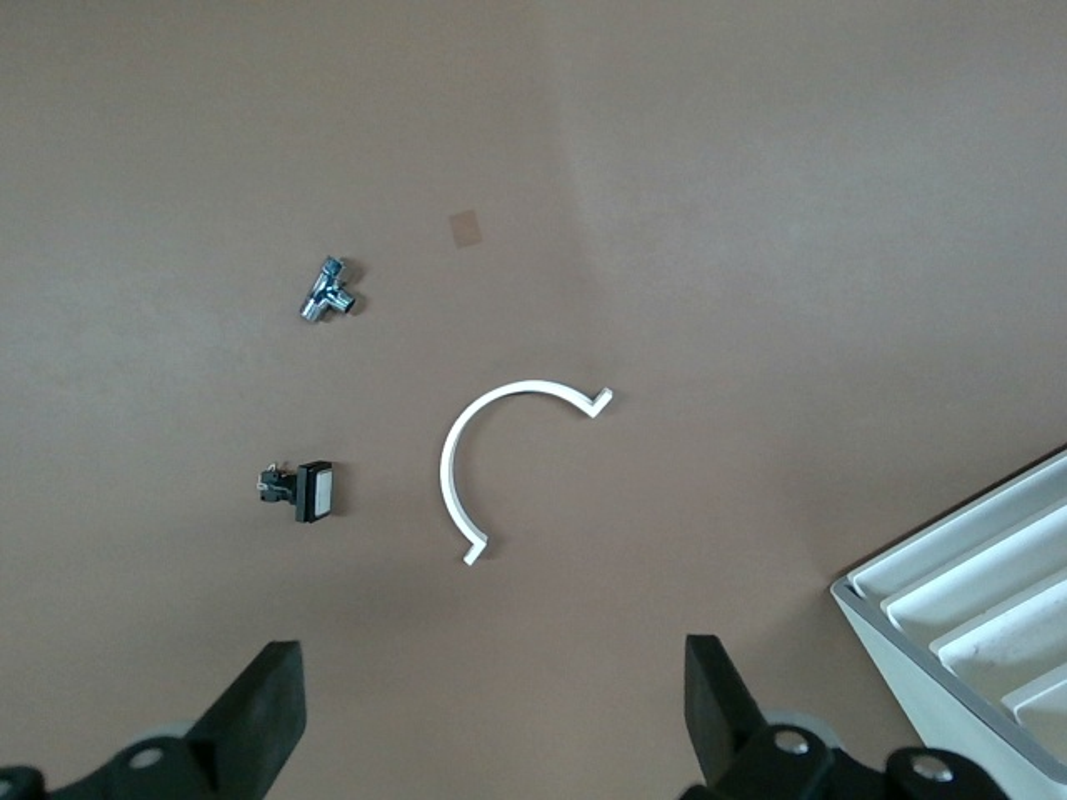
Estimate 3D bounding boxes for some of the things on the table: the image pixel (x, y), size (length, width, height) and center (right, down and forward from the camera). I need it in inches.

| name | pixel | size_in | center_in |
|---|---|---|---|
| white curved plastic part | [591, 407] | [7.6, 3.6, 0.9] | [-1.1, 1.6, 22.4] |
| black connector part | [309, 490] | [2.5, 2.0, 1.2] | [-8.3, 3.2, 22.6] |

